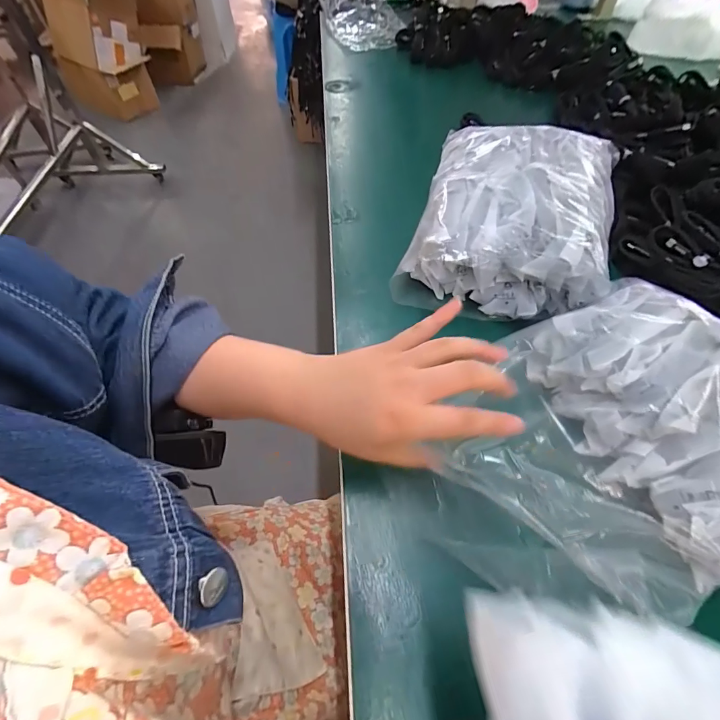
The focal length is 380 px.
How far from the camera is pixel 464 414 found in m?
0.237

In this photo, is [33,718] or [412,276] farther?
[412,276]

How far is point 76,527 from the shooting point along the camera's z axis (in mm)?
152

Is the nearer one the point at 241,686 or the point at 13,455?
the point at 13,455

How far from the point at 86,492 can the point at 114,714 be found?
0.088 m

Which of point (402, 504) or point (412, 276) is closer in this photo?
point (402, 504)

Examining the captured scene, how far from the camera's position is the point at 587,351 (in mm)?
307

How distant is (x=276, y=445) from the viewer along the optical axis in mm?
724

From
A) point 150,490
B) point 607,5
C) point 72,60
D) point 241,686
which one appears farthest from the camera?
point 72,60

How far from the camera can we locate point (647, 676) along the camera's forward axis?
0.469 feet

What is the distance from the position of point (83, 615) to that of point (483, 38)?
1.030 m

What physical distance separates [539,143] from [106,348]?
1.608 ft

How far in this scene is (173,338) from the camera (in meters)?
0.267

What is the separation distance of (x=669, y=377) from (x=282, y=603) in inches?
15.31

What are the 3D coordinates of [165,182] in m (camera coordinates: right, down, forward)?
(-0.928, -0.852, 1.807)

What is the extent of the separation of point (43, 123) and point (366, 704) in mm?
2527

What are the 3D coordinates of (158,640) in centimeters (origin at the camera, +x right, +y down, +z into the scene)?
(-8.4, 11.8, 15.9)

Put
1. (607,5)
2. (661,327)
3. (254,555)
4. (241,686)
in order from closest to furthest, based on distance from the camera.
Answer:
(241,686)
(661,327)
(254,555)
(607,5)

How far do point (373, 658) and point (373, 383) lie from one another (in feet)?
0.582

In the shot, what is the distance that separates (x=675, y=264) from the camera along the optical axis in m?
0.411

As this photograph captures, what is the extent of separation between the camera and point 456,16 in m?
0.794

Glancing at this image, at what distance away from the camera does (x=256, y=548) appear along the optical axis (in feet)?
1.349

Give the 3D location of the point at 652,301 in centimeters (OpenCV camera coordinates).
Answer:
(25.2, -5.1, 32.6)
